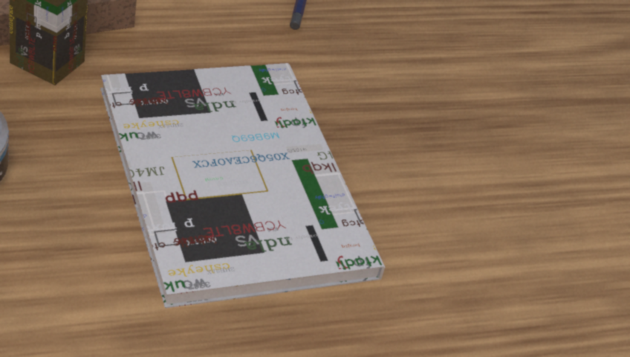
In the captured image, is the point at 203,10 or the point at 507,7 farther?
the point at 507,7

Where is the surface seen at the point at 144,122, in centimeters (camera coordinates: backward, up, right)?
(-82.2, 3.9, -11.9)

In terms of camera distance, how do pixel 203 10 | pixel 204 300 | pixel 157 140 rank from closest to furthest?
1. pixel 204 300
2. pixel 157 140
3. pixel 203 10

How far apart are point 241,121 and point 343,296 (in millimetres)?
161

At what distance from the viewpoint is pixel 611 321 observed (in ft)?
2.56

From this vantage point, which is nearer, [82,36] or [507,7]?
[82,36]

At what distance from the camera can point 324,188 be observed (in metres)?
0.81

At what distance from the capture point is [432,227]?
0.81 metres

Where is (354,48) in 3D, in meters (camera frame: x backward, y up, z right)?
(-0.951, 0.105, 0.032)

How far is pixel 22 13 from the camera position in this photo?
32.51 inches

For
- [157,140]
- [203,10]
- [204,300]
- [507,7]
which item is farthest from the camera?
[507,7]

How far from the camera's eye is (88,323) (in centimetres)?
70.2

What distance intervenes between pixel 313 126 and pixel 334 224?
0.10 metres

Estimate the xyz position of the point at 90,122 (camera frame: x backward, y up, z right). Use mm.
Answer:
(-832, 40, -159)

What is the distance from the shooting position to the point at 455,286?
0.78m

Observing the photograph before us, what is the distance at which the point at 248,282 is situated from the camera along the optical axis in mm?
731

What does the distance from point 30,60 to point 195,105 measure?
12.5 cm

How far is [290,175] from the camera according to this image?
2.652ft

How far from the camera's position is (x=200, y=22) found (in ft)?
3.08

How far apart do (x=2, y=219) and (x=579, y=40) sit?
524 mm

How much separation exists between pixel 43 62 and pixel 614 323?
43.6 cm

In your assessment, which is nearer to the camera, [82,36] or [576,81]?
[82,36]

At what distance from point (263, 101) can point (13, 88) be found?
0.18m
